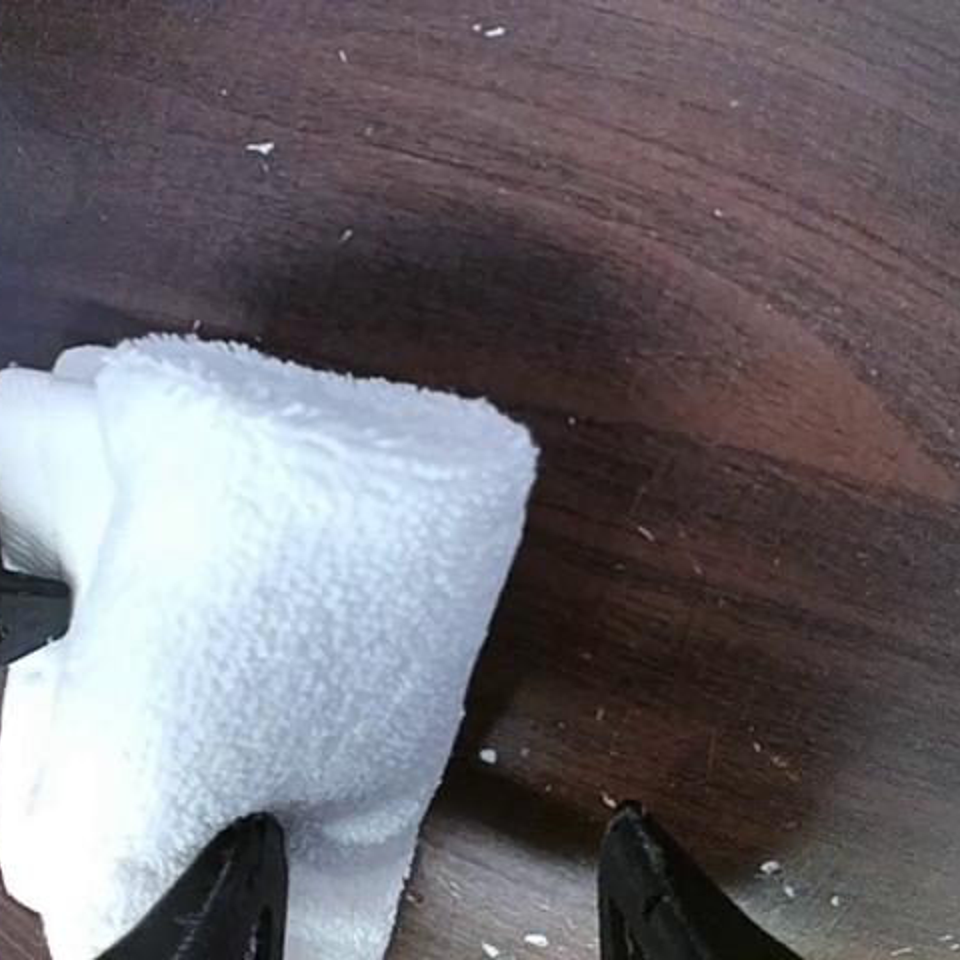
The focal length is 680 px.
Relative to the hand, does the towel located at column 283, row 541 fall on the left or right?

left

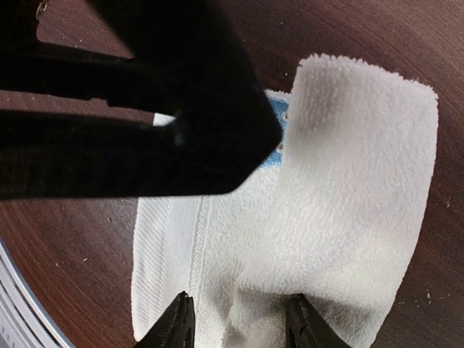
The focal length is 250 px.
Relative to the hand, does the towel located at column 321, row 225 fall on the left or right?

right

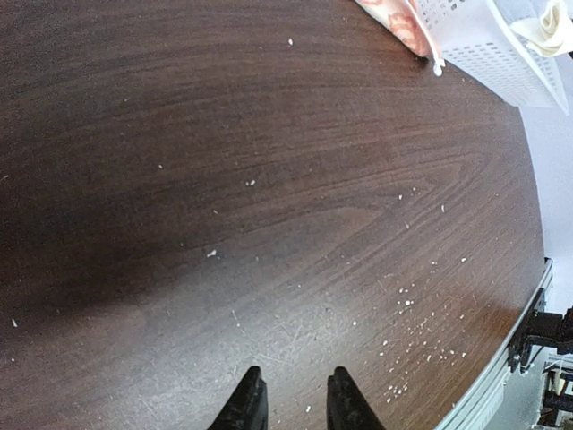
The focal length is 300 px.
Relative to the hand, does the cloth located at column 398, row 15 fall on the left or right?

right

